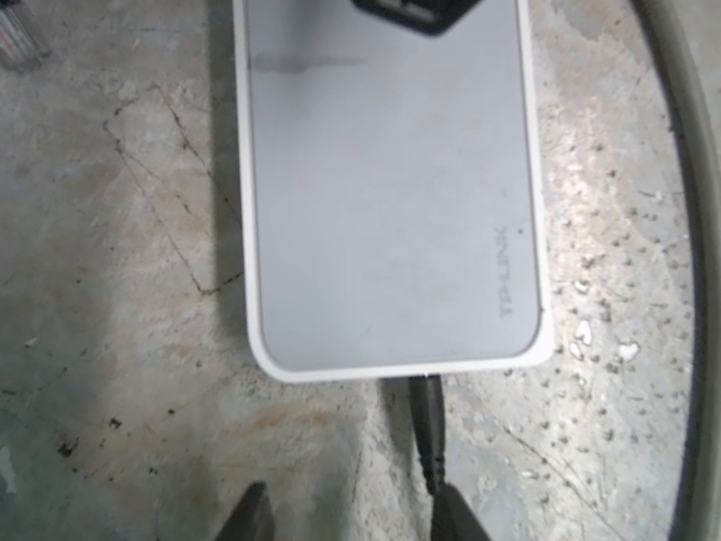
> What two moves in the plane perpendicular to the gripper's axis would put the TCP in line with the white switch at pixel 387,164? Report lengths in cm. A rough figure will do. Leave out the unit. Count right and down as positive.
(1, -5)
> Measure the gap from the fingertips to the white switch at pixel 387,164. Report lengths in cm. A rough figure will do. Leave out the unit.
7
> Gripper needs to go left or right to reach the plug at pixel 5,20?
left
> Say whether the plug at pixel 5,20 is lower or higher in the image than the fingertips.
higher
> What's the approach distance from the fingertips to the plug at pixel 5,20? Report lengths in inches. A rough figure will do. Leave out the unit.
3
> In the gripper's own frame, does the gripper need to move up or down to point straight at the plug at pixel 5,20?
up
